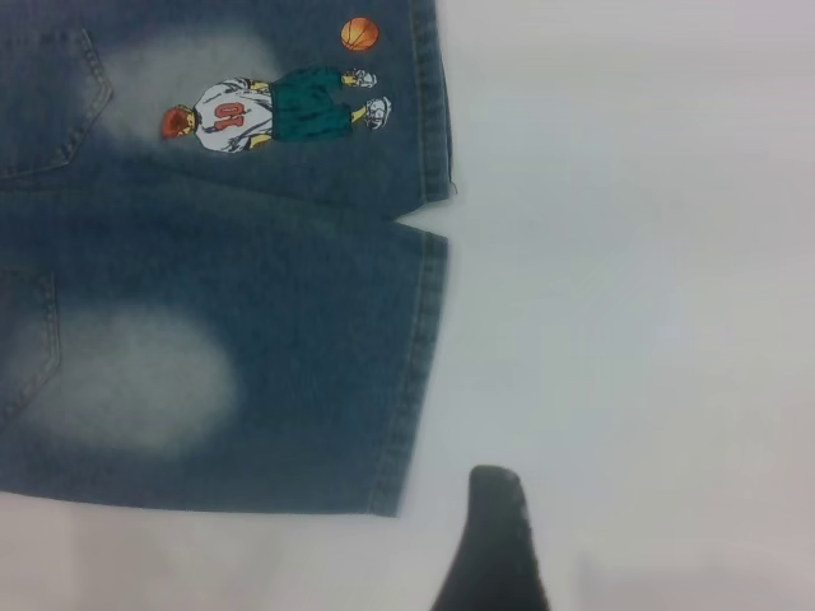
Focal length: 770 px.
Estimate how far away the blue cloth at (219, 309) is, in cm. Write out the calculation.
True size ~ 22.0 cm
Opposite edges: (213, 510), (224, 187)
Size in pixels = sqrt((224 - 213)**2 + (510 - 187)**2) = 323 px
Depth = focal length * true size / size in pixels = 770 * 22.0 / 323 = 52.4 cm
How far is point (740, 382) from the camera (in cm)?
47.0
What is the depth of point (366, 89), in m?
0.56
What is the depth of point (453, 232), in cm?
52.1
